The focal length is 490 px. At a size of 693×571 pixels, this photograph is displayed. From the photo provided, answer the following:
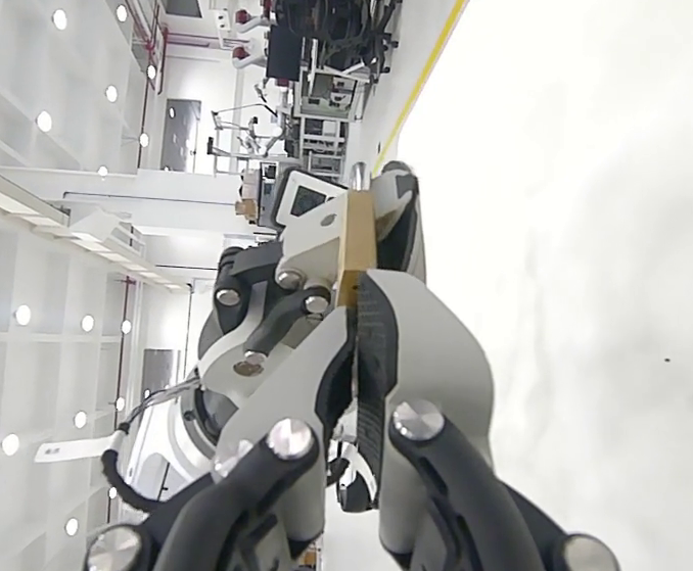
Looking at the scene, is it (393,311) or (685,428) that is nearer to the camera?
(393,311)

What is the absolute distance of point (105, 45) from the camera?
621.8 centimetres

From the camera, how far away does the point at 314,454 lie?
91mm

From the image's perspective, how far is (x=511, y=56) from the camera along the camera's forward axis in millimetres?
394

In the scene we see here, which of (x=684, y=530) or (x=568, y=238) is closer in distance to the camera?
(x=684, y=530)

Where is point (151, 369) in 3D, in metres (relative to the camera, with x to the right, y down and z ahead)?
(-2.756, 1.193, 6.830)

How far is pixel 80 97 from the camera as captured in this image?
5851 mm

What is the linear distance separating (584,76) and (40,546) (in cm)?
733.6

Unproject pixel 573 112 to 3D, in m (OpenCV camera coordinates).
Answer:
(0.134, -0.102, 0.297)

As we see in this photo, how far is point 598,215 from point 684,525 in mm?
153

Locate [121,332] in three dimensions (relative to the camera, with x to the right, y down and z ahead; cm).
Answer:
(-317.2, 66.2, 677.2)

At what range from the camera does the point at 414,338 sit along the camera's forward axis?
0.11 m

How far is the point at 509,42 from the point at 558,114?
0.12 meters

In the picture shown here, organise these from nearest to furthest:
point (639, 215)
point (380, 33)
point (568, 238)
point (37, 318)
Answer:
point (639, 215) < point (568, 238) < point (380, 33) < point (37, 318)

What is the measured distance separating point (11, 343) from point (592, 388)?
20.043ft

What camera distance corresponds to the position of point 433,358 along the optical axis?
0.11m

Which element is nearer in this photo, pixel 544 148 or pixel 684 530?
pixel 684 530

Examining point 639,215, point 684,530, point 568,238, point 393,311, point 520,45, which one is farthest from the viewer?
point 520,45

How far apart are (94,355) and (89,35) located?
4.06 metres

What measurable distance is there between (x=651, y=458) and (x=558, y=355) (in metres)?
0.09

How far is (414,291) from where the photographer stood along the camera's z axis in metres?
0.13

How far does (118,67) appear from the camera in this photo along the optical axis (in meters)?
6.47

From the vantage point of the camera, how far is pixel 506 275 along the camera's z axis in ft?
1.22
